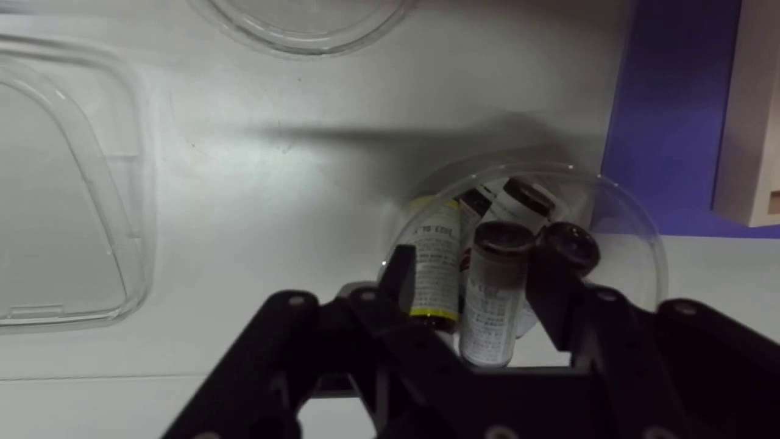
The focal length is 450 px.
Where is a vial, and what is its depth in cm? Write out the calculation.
Location: (502, 246)
Edges: (466, 289), (520, 298)
Apparent size = sqrt((520 - 466)^2 + (298 - 289)^2) = 55 px
Actual size ≈ 2.2 cm
Distance from the camera = focal length * actual size / apparent size = 450 * 2.2 / 55 = 18.0 cm
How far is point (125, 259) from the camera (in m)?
0.24
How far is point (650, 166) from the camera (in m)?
0.24
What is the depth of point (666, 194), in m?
0.24
